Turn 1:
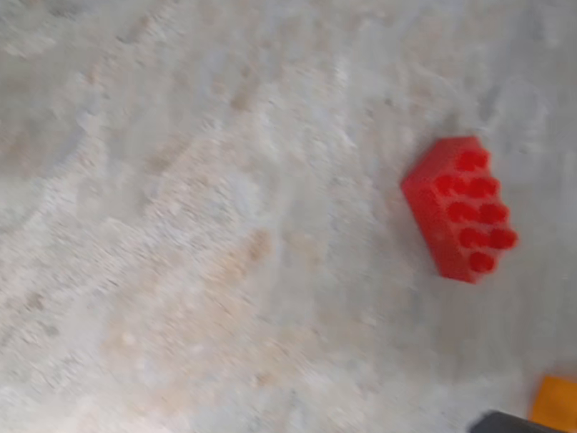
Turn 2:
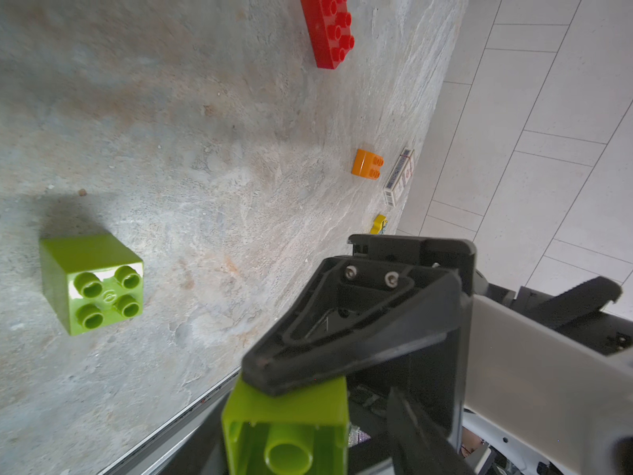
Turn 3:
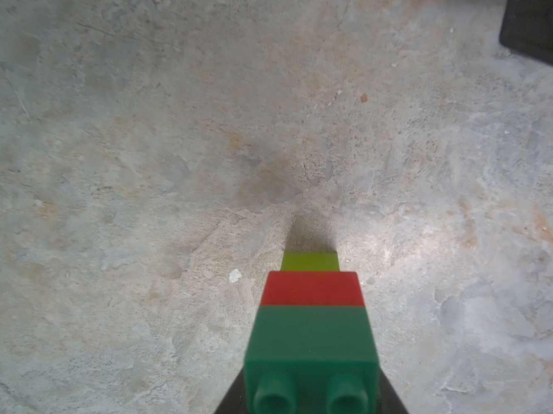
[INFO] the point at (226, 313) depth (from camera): 165 millimetres
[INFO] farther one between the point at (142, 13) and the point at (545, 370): the point at (545, 370)
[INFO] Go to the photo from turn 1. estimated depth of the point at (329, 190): 238 millimetres
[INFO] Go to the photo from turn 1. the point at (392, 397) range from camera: 286 millimetres
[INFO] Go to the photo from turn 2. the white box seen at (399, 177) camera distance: 494 millimetres
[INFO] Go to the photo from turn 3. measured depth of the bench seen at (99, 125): 141 millimetres
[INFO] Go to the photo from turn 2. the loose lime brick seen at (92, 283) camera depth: 123 millimetres
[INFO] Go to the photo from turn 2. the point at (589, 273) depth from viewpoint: 543 millimetres
